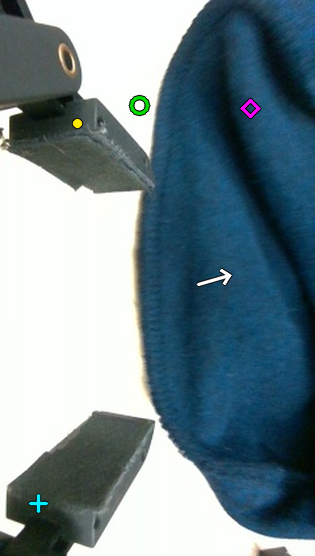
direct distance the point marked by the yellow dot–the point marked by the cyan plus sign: 9.0 centimeters.
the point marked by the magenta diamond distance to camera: 14.2 centimeters.
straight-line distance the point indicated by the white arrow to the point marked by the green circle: 9.1 centimeters.
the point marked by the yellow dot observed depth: 6.5 centimeters.
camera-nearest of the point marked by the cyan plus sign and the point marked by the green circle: The point marked by the cyan plus sign.
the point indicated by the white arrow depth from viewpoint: 14.1 centimeters.
